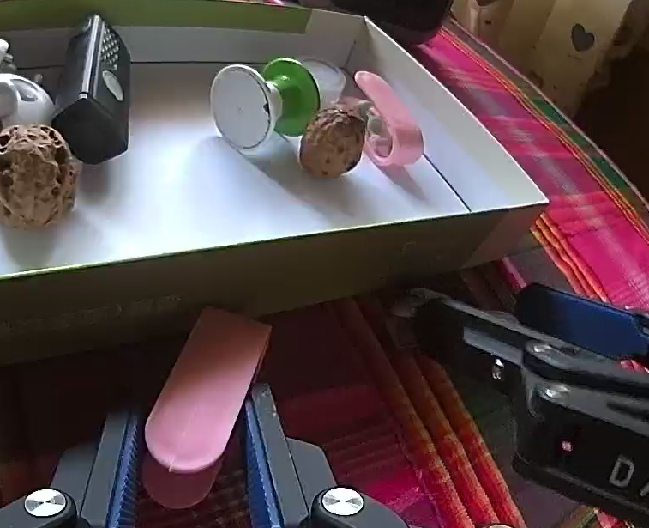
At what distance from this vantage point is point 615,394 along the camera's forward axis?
0.11 metres

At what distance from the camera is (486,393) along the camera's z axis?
0.18 meters

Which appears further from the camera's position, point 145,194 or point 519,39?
point 519,39

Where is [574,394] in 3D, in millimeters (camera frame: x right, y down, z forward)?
(57, 28, 105)

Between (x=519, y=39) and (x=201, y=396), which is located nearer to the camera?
(x=201, y=396)

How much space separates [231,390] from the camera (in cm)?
11.2

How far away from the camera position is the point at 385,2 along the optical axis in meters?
0.33

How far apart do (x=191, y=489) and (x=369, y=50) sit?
0.24m

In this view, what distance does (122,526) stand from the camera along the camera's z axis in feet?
0.24

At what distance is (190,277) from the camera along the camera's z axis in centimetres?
12.0

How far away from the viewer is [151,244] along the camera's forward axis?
156 mm

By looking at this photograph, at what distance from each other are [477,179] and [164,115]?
0.465 feet

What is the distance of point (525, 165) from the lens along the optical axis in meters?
0.32

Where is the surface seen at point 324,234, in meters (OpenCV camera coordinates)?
(0.000, -0.007, 0.134)

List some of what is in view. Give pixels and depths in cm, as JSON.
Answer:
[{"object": "pink clip", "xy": [202, 413], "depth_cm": 10.6}, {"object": "shallow box", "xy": [18, 318], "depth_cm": 10.0}]

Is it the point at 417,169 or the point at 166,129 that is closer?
the point at 166,129

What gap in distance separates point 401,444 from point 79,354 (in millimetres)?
95

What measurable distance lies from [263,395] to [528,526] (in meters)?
0.10
